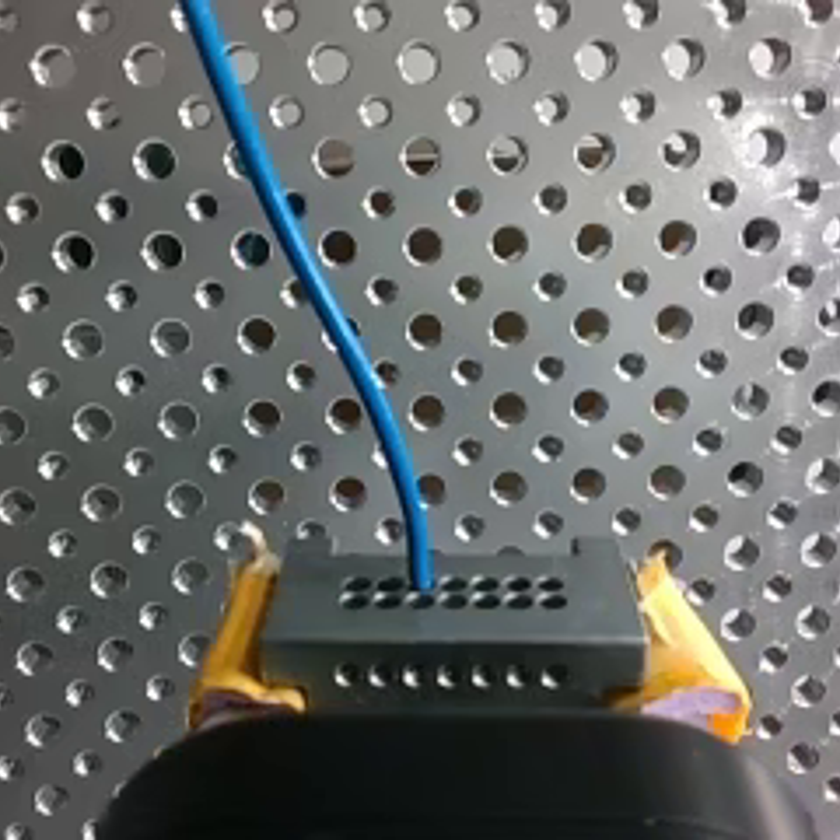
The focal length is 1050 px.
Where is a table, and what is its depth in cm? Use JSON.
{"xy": [820, 351], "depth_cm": 26.0}
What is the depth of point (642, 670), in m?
0.112
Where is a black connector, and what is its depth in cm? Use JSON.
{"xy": [456, 649], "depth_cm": 11.1}
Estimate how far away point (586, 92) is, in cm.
24.1
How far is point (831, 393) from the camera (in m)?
0.269
